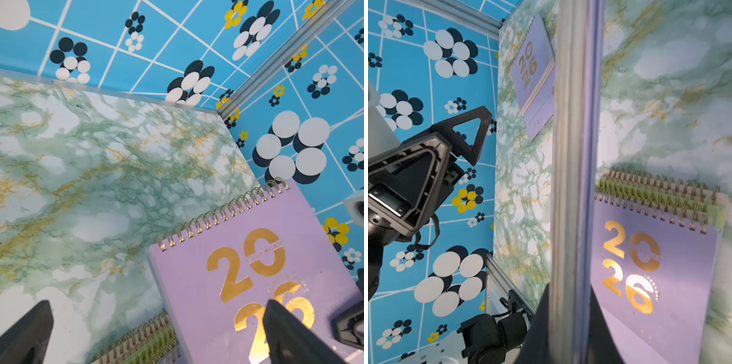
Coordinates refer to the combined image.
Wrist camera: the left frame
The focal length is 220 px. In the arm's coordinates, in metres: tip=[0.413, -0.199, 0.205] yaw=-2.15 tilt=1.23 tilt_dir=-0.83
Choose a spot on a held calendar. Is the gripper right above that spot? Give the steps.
Held calendar: at (255, 272)
Where the gripper would land: (42, 349)
Gap right in the image ≈ 0.115 m
Gap up in the image ≈ 0.044 m
Image right, in the arm's axes = (cos(yaw), sin(yaw)) = (cos(-2.15), sin(-2.15)) = (-0.547, -0.837)
Image up, in the arm's axes = (-sin(yaw), cos(yaw)) = (0.837, -0.547)
Move = gap right · image right + gap up · image up = 0.115 · (-0.547, -0.837) + 0.044 · (0.837, -0.547) = (-0.026, -0.120) m
Goal = tip + move = (0.413, -0.199) + (-0.026, -0.120) = (0.387, -0.319) m
Length of the move = √((-0.026)² + (-0.120)²) = 0.123 m
Lined up (within 0.02 m)? 0.123 ≥ 0.02, so no
